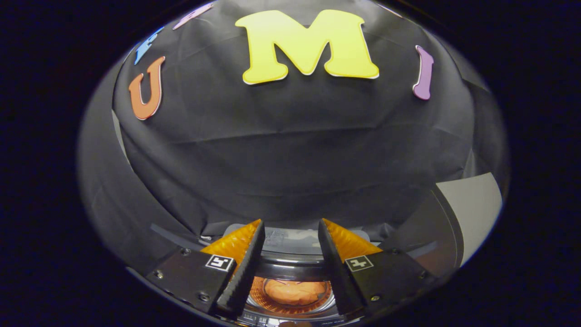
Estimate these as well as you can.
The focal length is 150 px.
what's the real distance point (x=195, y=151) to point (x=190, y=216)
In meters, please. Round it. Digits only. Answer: 0.62
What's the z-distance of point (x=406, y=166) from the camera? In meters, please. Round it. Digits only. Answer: 0.49
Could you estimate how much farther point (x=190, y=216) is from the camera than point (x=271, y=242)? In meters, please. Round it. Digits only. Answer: 0.45
